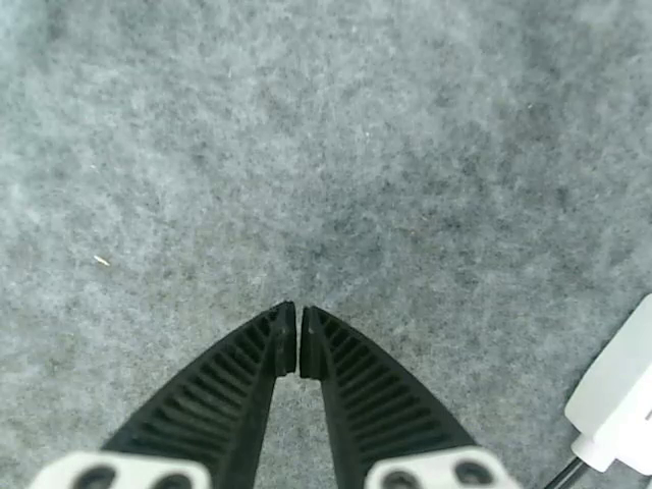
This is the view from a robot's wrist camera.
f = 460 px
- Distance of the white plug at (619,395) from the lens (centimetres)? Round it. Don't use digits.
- fourteen centimetres
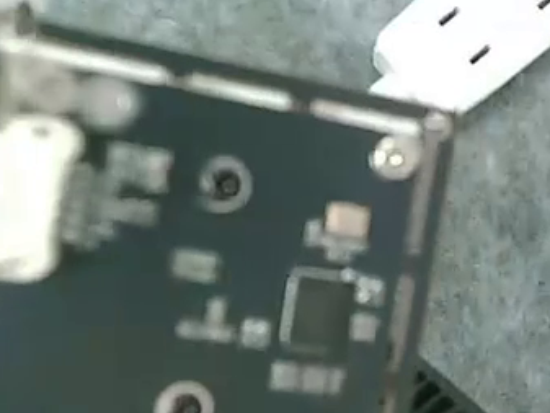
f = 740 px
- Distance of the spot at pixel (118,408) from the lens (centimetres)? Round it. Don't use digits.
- seven centimetres
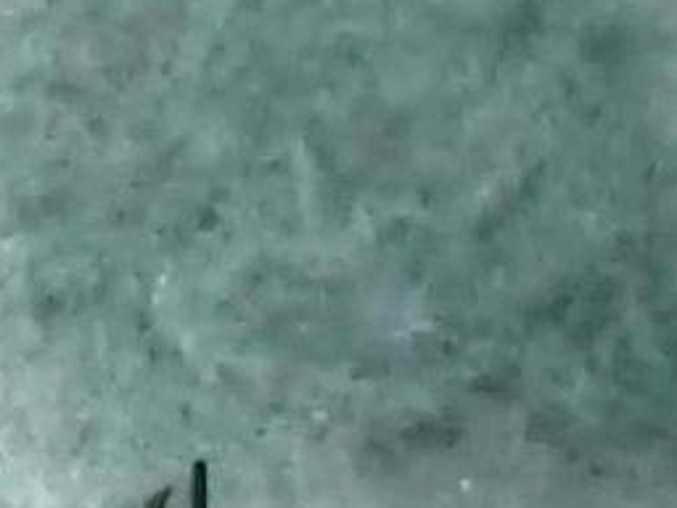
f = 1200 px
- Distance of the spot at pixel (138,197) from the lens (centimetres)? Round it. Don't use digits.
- thirteen centimetres
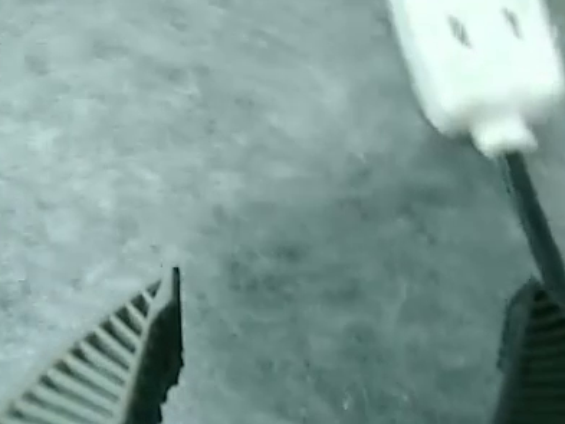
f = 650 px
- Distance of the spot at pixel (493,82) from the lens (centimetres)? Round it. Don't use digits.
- thirteen centimetres
